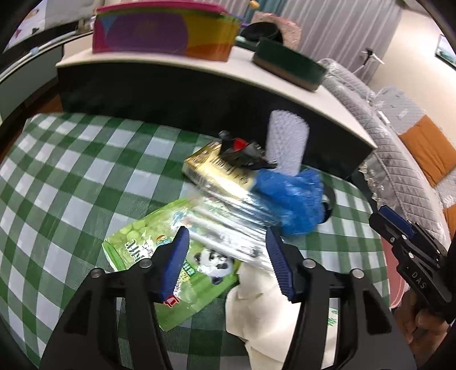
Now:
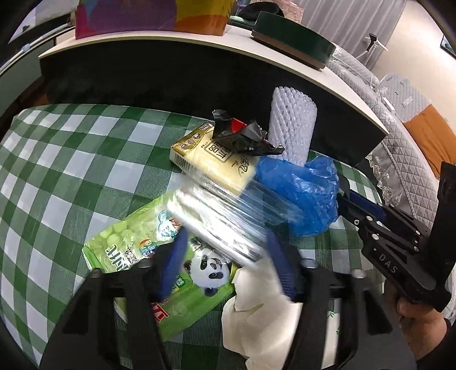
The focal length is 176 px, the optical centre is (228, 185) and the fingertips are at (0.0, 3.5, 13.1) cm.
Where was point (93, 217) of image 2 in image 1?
[113, 217]
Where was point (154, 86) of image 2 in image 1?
[166, 105]
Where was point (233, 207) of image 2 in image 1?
[235, 212]
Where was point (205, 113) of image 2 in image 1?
[211, 131]
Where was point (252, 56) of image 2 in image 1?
[252, 83]
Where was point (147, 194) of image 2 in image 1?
[163, 199]
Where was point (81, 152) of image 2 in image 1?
[100, 160]
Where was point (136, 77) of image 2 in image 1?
[150, 96]
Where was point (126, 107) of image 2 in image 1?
[140, 123]
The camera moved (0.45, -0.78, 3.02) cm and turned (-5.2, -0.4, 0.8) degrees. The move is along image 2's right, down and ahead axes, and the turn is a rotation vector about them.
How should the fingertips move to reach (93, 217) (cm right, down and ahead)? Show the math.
In image 1: (113, 217)
Lens distortion: too large to triangulate
Estimated depth: about 11.3 cm
Right of the camera: about -11.3 cm
Down from the camera: about 2.7 cm
From the fingertips = (right, down, depth) - fingertips = (-11.3, 2.7, 11.3) - (0.0, 3.5, 13.1) = (-11.3, -0.8, -1.8) cm
Between the fingers? no
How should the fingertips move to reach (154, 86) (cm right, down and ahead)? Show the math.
In image 1: (166, 105)
Lens distortion: too large to triangulate
Estimated depth: about 16.9 cm
Right of the camera: about -8.7 cm
Down from the camera: about -11.7 cm
From the fingertips = (right, down, depth) - fingertips = (-8.7, -11.7, 16.9) - (0.0, 3.5, 13.1) = (-8.7, -15.2, 3.8) cm
Between the fingers? no
